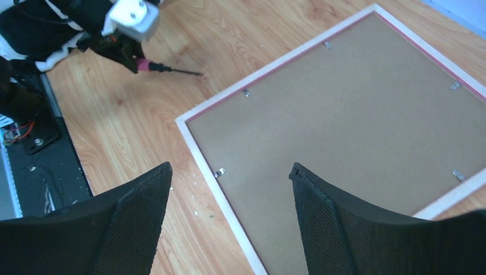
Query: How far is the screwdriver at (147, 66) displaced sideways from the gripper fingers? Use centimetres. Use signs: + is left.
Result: 16.0
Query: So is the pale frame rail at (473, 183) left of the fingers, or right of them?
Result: right
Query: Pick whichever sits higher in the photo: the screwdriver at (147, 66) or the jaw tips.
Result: the screwdriver at (147, 66)
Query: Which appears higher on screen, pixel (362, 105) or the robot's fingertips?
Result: pixel (362, 105)
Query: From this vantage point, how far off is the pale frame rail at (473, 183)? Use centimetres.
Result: 32.5
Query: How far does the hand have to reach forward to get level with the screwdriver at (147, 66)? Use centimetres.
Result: 29.3
